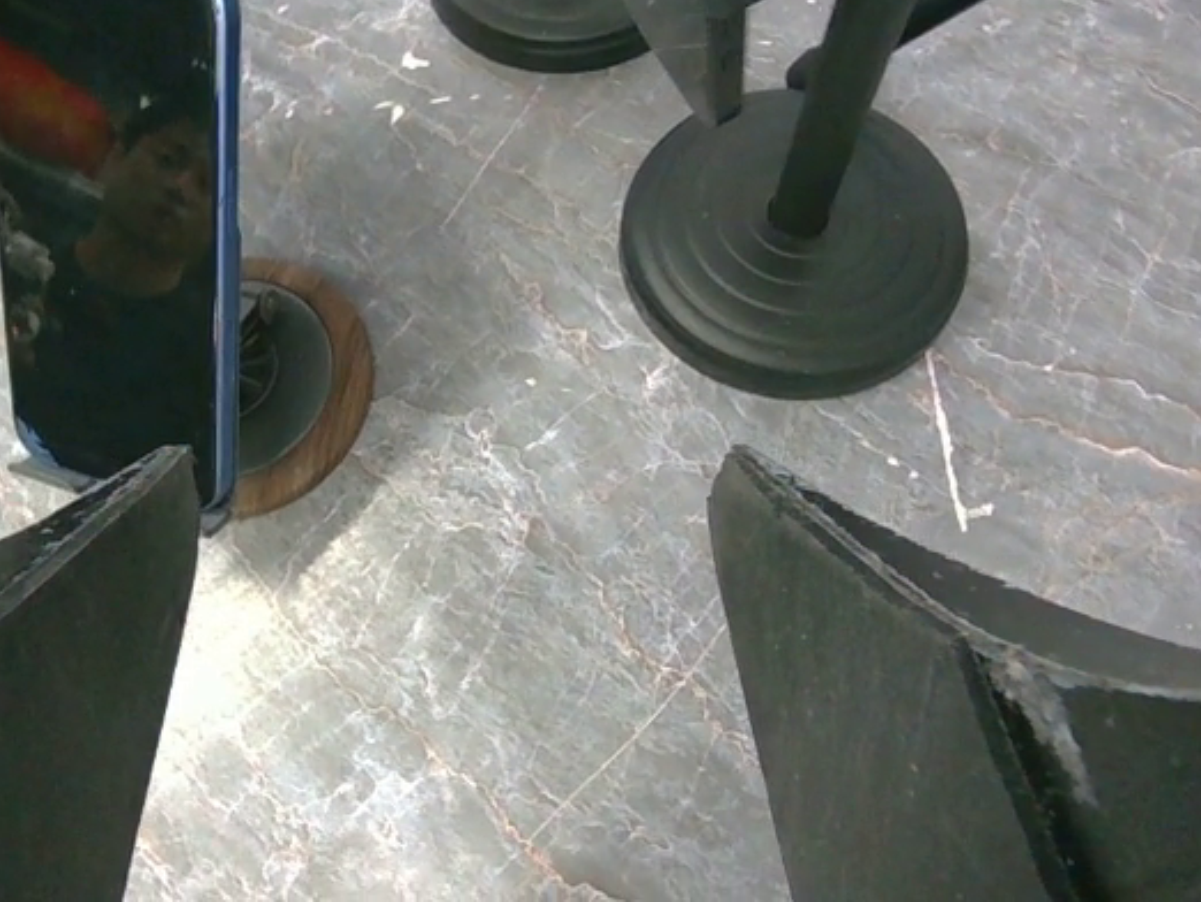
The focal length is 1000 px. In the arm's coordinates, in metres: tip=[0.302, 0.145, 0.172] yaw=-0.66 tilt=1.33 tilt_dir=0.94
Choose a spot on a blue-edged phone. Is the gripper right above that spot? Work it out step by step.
Blue-edged phone: at (106, 17)
Where the gripper would land: (507, 644)
Offset right in the picture: about -0.084 m
Offset up in the picture: about 0.120 m
Picture right, in the arm's axes = (cos(yaw), sin(yaw)) = (cos(-0.66), sin(-0.66)) = (0.790, -0.613)
Picture up, in the arm's axes = (-sin(yaw), cos(yaw)) = (0.613, 0.790)
Move = offset right * picture right + offset up * picture up = -0.084 * (0.790, -0.613) + 0.120 * (0.613, 0.790) = (0.007, 0.146) m
Goal = tip + move = (0.302, 0.145) + (0.007, 0.146) = (0.309, 0.291) m
Length of the move = sqrt(0.007^2 + 0.146^2) = 0.146 m
Lined up (within 0.02 m)? 0.146 >= 0.02, so no
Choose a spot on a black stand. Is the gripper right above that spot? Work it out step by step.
Black stand: at (528, 3)
Where the gripper would land: (507, 644)
Offset right in the picture: about 0.012 m
Offset up in the picture: about 0.231 m
Picture right, in the arm's axes = (cos(yaw), sin(yaw)) = (cos(-0.66), sin(-0.66)) = (0.790, -0.613)
Picture up, in the arm's axes = (-sin(yaw), cos(yaw)) = (0.613, 0.790)
Move = offset right * picture right + offset up * picture up = 0.012 * (0.790, -0.613) + 0.231 * (0.613, 0.790) = (0.151, 0.175) m
Goal = tip + move = (0.302, 0.145) + (0.151, 0.175) = (0.453, 0.320) m
Length of the move = sqrt(0.151^2 + 0.175^2) = 0.231 m
Lined up (within 0.02 m)? 0.231 >= 0.02, so no
